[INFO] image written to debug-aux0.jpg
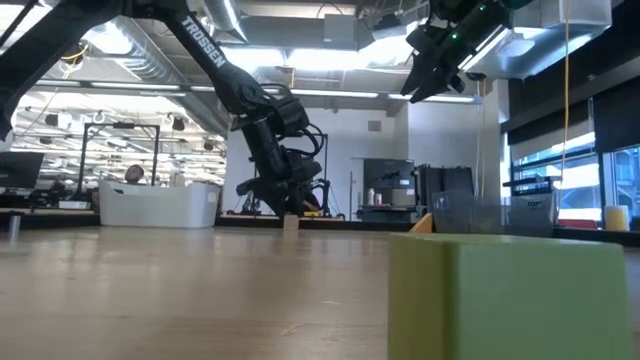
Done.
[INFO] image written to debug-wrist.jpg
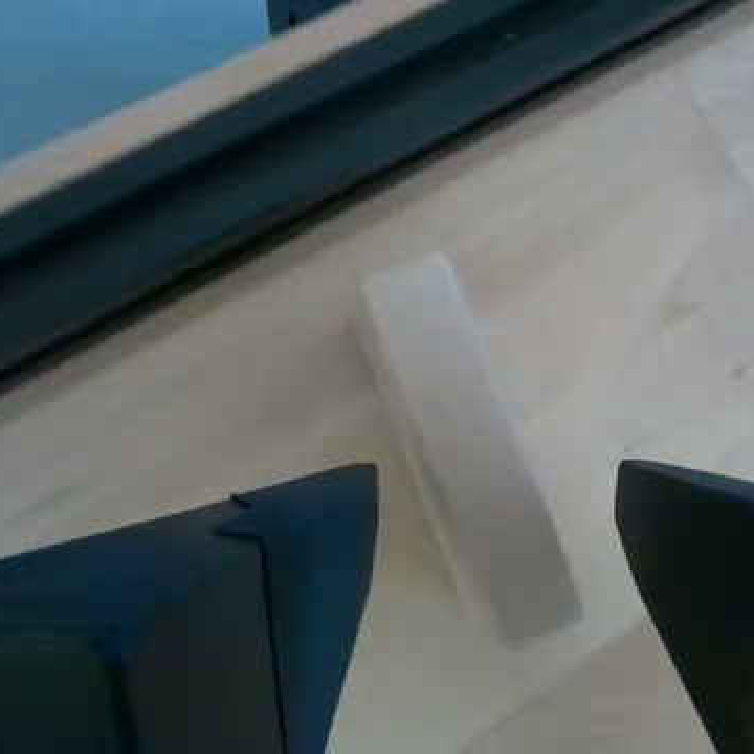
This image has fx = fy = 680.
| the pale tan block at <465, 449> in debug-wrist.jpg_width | 2.0 centimetres. |
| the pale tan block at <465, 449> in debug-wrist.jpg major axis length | 7.5 centimetres. |
